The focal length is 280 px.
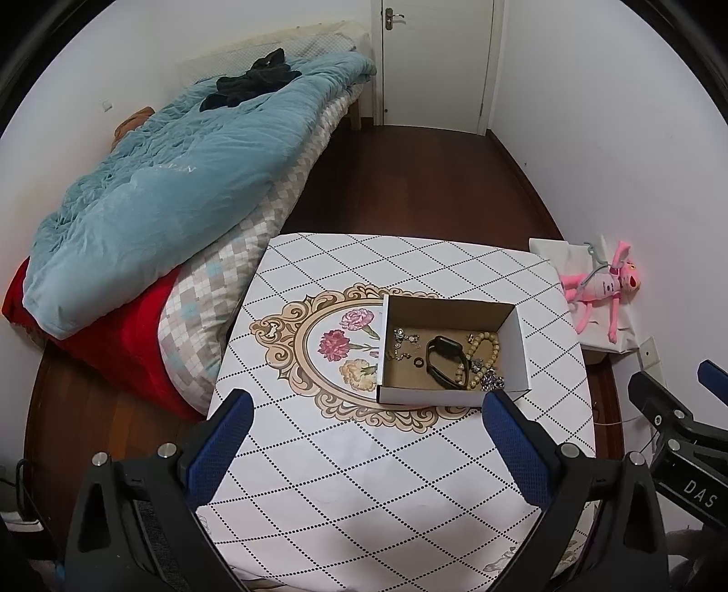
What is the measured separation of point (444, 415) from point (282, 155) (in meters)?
0.617

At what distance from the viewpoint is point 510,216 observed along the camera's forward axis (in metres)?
1.264

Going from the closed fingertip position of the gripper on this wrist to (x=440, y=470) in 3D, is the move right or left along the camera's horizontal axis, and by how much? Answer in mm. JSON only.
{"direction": "right", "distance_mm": 91}

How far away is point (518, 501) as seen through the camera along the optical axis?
256mm

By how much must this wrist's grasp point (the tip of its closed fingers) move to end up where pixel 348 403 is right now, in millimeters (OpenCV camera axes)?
(-22, 86, 214)

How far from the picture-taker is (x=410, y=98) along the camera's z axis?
1699mm

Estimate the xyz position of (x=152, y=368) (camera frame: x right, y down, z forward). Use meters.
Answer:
(-0.385, 0.107, 0.388)

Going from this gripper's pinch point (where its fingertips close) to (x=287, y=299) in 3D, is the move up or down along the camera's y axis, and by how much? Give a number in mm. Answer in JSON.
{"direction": "up", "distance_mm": 49}

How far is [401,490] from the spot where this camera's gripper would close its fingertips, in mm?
239

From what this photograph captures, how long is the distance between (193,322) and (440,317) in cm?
38.7

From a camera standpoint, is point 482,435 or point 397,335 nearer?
point 482,435

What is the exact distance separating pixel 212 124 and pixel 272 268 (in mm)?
902

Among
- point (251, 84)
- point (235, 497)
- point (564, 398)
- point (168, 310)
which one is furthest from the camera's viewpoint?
point (251, 84)

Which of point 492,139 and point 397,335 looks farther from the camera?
point 492,139

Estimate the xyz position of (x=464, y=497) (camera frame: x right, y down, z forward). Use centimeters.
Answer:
(12.0, 23.0, 26.9)

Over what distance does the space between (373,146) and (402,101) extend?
1.842ft

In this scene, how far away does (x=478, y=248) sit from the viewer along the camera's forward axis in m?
0.492

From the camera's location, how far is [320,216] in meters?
1.251

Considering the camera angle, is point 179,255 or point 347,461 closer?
point 347,461

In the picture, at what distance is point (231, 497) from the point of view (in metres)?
0.268

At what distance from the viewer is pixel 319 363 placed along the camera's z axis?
376 millimetres

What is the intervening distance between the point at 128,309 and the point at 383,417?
458mm

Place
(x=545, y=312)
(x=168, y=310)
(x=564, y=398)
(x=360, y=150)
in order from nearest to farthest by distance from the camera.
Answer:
(x=564, y=398) → (x=168, y=310) → (x=545, y=312) → (x=360, y=150)

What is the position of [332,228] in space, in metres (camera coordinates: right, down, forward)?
(-0.150, -0.355, 1.200)

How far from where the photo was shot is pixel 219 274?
45.3cm

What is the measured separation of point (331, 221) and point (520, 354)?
3.567ft

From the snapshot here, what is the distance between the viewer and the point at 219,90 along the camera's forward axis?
3.226 feet
